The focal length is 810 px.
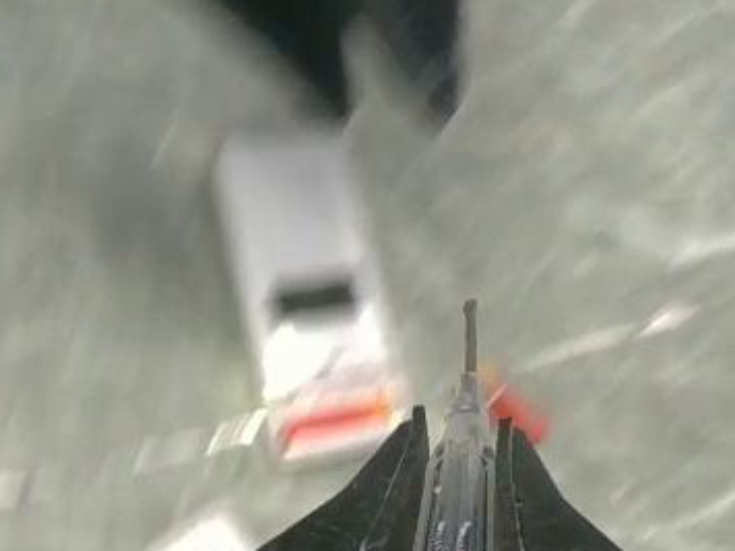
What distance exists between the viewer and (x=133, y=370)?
33.0 centimetres

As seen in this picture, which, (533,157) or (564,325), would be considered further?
(533,157)

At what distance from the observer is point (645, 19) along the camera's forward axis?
45.4cm

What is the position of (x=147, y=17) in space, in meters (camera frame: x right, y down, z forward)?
(-0.095, -0.113, 0.386)

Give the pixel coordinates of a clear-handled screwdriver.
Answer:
[455, 516]

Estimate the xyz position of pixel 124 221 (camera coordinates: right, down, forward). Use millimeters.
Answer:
(-97, -21, 351)

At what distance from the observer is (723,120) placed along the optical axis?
44.1cm

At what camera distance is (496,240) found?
38.3cm

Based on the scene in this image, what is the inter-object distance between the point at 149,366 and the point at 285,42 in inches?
5.64

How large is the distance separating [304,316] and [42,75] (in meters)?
0.150

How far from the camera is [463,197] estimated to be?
38.8 centimetres

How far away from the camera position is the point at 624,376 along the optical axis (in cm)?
37.2

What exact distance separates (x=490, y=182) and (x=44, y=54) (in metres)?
0.200

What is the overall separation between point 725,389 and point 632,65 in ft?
0.605

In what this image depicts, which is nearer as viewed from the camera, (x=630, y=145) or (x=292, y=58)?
(x=292, y=58)

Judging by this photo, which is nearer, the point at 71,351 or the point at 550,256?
the point at 71,351

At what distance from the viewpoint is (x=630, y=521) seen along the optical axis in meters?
0.347

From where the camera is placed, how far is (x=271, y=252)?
13.37 inches

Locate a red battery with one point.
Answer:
[521, 409]
